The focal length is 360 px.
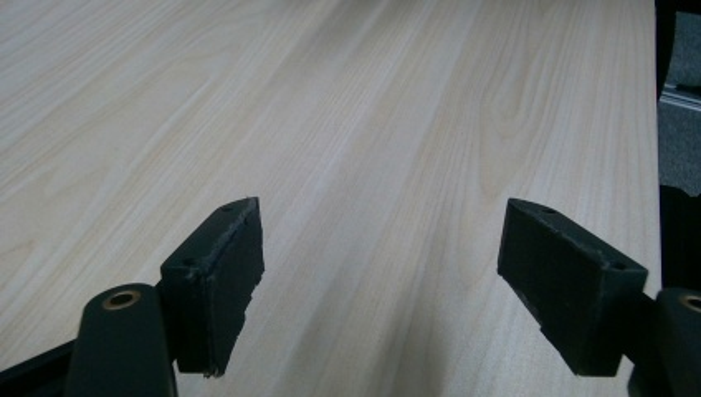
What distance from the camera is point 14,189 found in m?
0.163

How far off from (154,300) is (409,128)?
0.471ft

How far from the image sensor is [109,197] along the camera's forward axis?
0.160 metres

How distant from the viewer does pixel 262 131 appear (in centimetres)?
18.0

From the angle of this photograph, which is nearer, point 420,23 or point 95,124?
point 95,124

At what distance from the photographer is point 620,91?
194 mm

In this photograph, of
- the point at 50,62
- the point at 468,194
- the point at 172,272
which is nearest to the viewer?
the point at 172,272

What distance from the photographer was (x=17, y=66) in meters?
0.208

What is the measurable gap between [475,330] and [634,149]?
12.4 cm

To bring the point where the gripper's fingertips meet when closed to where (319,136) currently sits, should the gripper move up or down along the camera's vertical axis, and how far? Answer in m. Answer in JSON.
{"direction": "up", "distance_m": 0.038}

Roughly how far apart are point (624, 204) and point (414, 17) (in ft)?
0.530

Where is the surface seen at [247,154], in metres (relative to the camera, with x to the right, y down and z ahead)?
(-0.050, -0.021, 0.173)

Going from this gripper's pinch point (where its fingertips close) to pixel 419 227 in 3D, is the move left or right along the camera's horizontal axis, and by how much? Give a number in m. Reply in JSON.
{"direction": "right", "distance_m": 0.019}

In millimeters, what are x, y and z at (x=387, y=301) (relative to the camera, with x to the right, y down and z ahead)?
(14, 39, 136)

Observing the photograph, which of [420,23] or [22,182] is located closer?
[22,182]

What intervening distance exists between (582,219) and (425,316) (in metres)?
0.083

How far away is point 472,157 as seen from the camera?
0.560ft

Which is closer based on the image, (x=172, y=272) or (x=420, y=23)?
(x=172, y=272)

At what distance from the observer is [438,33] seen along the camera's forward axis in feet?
0.726

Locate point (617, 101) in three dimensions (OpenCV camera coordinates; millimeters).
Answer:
(142, -52, 190)

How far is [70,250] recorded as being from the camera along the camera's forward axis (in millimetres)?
147

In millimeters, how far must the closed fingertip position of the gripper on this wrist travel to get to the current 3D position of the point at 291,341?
56

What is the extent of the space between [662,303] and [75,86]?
0.262 metres

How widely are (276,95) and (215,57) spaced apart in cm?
5.2

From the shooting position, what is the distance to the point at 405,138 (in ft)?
0.583

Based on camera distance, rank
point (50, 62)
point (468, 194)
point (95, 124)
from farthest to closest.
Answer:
1. point (50, 62)
2. point (95, 124)
3. point (468, 194)

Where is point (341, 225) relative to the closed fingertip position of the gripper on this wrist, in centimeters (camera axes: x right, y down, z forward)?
(-1.4, 0.4, 3.9)
